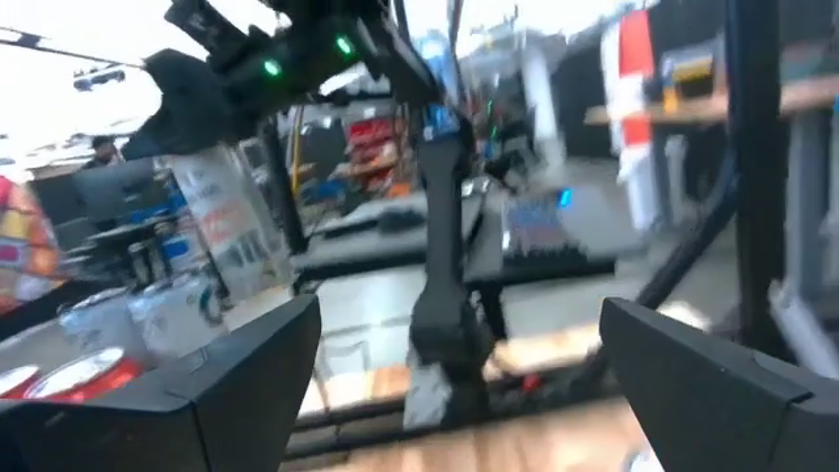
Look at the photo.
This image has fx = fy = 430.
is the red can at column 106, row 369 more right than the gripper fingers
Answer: No
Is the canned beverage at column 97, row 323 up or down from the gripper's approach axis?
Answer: Down
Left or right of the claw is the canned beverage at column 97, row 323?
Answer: Left
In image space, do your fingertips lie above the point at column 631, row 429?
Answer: Yes
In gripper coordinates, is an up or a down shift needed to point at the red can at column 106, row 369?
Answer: Down
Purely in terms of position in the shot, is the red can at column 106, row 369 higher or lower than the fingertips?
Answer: Lower
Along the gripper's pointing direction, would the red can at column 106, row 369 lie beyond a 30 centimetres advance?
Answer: No
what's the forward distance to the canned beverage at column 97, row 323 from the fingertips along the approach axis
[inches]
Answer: 6.9 inches
